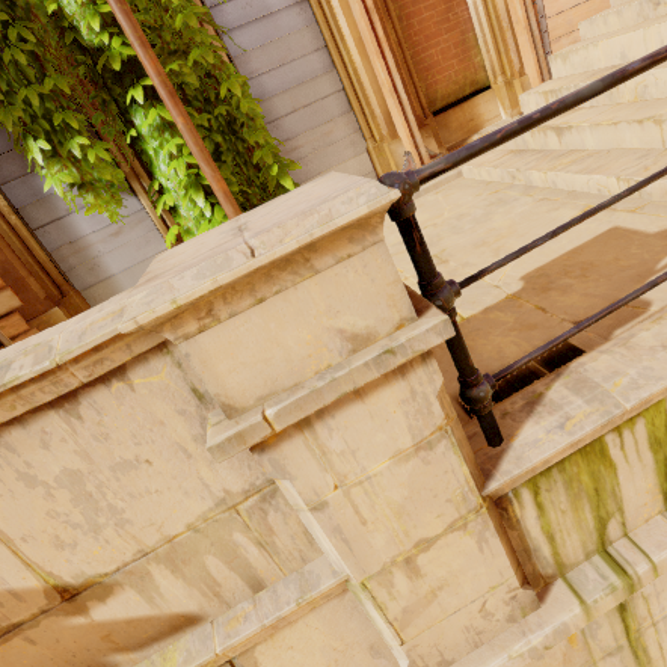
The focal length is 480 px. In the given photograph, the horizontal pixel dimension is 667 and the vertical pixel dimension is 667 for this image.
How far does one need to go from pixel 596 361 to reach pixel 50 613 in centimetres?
195

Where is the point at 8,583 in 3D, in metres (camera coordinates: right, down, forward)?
(-0.87, 0.67, 1.43)

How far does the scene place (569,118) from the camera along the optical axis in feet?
14.0

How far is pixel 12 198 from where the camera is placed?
5.79 meters

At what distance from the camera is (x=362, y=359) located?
1.24m

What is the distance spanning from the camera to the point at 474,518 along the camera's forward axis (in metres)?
1.58

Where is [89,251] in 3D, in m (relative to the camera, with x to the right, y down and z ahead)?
(-2.91, -1.01, 6.15)

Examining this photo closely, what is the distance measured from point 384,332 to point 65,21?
5.60 metres

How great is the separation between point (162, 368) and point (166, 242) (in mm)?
5094

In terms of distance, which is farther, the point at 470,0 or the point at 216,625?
the point at 470,0

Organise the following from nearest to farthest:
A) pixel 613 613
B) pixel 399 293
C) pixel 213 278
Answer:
pixel 213 278 → pixel 399 293 → pixel 613 613

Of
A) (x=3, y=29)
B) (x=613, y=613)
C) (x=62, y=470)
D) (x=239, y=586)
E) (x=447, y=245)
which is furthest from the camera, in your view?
(x=3, y=29)

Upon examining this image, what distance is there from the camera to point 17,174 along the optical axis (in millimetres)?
5723

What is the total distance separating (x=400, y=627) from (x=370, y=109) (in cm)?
615

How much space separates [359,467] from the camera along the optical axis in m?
1.41

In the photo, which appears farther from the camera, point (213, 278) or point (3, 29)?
point (3, 29)

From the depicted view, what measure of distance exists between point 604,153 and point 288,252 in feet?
12.2

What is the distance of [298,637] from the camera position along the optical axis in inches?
65.7

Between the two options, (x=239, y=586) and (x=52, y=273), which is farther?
(x=52, y=273)

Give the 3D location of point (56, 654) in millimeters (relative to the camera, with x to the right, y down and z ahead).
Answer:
(-797, 933, 1548)

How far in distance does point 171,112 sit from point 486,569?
5102 mm

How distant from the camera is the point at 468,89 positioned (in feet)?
22.8

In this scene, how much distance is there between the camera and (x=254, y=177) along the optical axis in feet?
19.5
